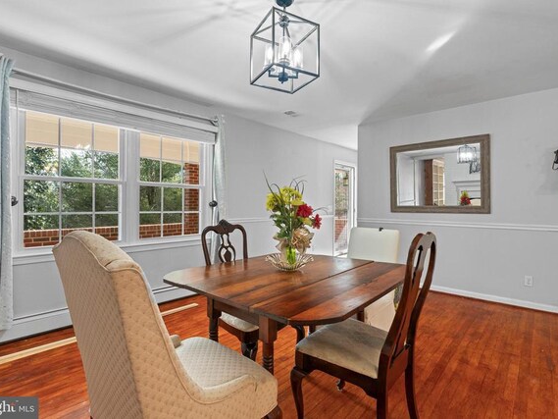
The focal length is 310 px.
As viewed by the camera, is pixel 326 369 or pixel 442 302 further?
pixel 442 302

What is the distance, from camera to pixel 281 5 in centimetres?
186

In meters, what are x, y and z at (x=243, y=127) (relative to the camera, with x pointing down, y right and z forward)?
(-1.19, -0.51, 4.44)

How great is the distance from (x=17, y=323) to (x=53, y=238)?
0.73 metres

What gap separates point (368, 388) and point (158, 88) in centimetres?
337

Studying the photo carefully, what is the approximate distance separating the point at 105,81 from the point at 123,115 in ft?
1.13

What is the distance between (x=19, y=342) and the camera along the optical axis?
255 centimetres

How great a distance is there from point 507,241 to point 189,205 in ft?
12.5

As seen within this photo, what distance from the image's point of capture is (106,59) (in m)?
2.69

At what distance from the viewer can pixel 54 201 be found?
2.82 metres

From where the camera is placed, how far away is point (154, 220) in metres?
3.54

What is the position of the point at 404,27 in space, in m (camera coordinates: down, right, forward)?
(-1.27, 0.88, 2.13)

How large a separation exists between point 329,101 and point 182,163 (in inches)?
76.3

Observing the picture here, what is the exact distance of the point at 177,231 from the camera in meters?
3.77

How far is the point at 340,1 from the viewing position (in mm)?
1873

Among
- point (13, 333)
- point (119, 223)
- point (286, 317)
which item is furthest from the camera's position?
point (119, 223)

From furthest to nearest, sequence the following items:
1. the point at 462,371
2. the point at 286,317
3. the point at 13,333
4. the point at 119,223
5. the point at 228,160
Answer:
the point at 228,160 > the point at 119,223 > the point at 13,333 > the point at 462,371 > the point at 286,317

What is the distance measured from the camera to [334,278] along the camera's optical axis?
175cm

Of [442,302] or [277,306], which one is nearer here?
[277,306]

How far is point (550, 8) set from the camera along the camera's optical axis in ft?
6.23

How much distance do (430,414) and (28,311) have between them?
312 cm

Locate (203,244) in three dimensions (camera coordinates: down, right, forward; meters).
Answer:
(0.26, -0.56, 2.28)

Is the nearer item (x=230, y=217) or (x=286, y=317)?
(x=286, y=317)
